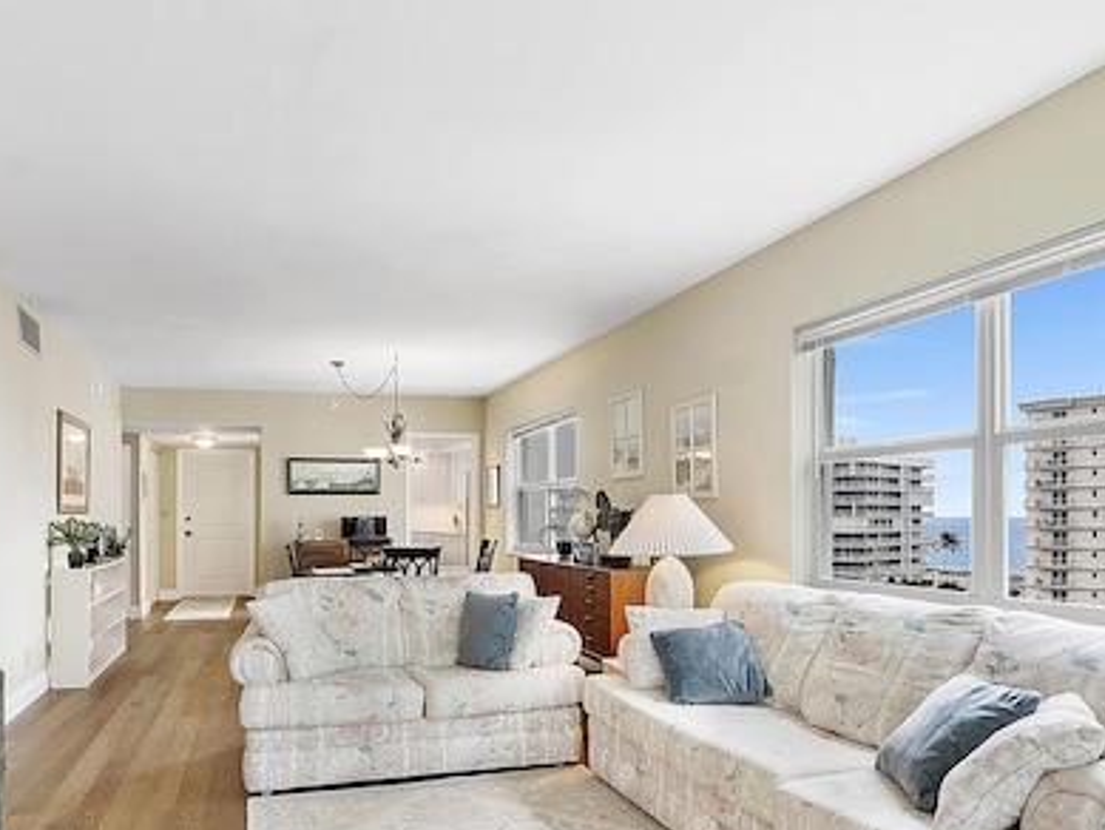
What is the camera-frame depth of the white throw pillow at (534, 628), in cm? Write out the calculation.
Edges: (536, 596), (524, 671)
Physical size across the view ≈ 36.3 cm
Apparent size = √((536 - 524)² + (671 - 596)²) = 76 px
Focal length ≈ 830 px
Depth = focal length · physical size / apparent size = 830 · 36.3 / 76 = 396.4 cm
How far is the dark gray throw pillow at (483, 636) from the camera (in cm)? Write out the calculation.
Edges: (487, 592), (487, 671)
Physical size across the view ≈ 38.3 cm
Apparent size = 671 - 592 = 79 px
Depth = focal length · physical size / apparent size = 830 · 38.3 / 79 = 402.4 cm
